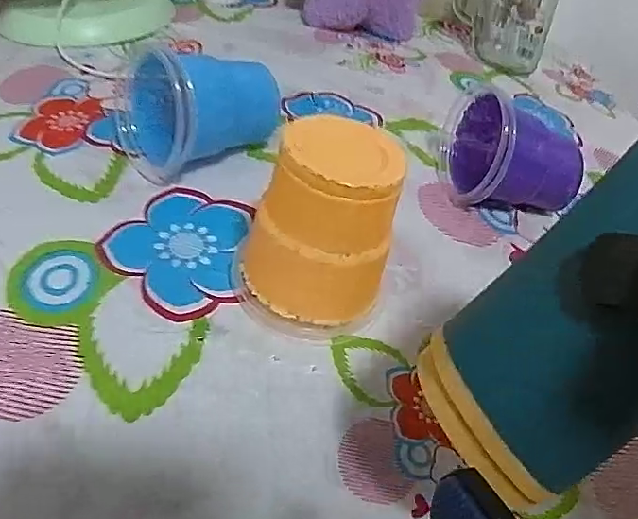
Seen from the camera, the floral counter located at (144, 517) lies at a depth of 18.6 centimeters.
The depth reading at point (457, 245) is 33.8 centimeters.
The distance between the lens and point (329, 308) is 25.4 centimeters.
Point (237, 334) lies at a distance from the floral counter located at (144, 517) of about 9.5 centimeters.
